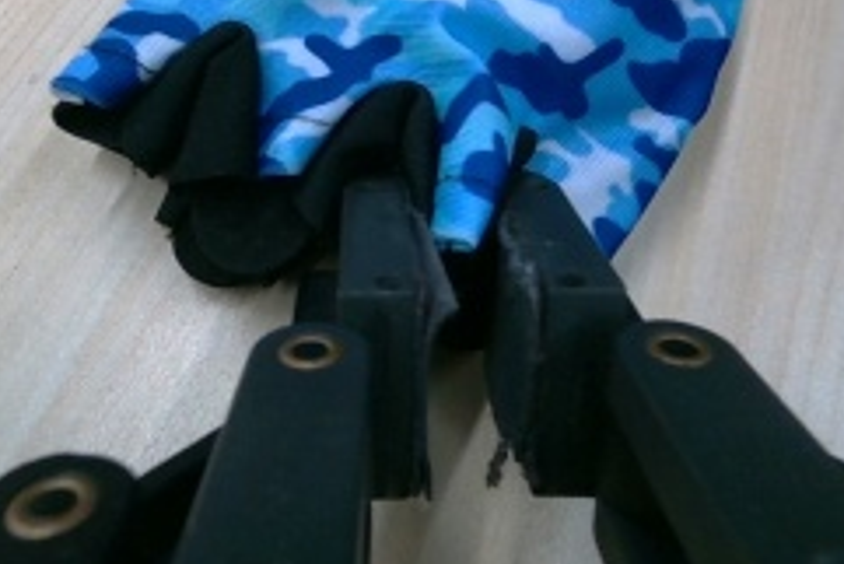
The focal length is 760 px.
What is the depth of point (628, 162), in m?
0.10
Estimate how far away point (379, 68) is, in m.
0.09
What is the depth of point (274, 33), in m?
0.10
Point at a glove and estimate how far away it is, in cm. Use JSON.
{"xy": [432, 5], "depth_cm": 10.2}
